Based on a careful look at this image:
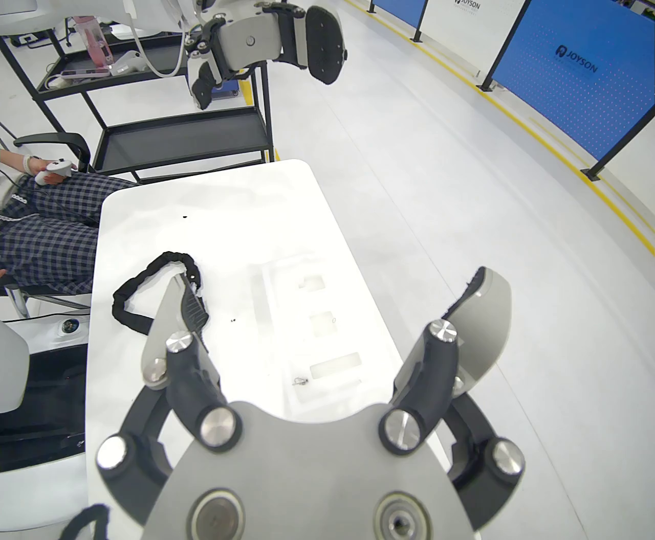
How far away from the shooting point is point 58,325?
2.294 ft

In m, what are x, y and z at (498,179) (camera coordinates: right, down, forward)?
(1.344, -0.602, 1.765)

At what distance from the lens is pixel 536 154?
199.6 centimetres

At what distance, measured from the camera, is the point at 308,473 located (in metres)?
0.05

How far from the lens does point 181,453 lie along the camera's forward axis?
0.40 metres

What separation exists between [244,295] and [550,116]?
3242 millimetres

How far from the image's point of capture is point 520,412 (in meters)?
0.98

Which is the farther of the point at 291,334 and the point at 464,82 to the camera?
the point at 464,82

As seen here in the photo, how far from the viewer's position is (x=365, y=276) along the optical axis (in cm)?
128.0

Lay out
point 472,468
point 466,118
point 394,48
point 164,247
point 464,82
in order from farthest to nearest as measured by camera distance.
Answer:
point 394,48
point 464,82
point 466,118
point 164,247
point 472,468

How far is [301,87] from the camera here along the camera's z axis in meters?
2.20

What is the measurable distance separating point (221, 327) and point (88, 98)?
4.524 ft

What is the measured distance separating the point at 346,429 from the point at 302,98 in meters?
2.51

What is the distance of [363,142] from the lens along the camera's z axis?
1840 millimetres

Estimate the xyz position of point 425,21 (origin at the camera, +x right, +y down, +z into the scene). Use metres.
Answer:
(1.340, -3.000, 2.845)

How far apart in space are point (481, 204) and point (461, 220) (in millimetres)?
248

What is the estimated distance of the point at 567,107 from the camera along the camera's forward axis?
2000 millimetres

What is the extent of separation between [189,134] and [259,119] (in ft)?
1.16

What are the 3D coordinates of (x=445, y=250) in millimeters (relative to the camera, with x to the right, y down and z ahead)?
(730, -51, 1400)

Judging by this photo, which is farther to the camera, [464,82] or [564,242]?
[464,82]

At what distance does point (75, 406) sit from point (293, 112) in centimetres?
217.0

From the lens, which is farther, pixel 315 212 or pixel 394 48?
pixel 394 48

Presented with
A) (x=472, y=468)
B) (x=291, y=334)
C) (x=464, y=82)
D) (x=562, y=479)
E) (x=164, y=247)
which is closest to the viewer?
(x=472, y=468)
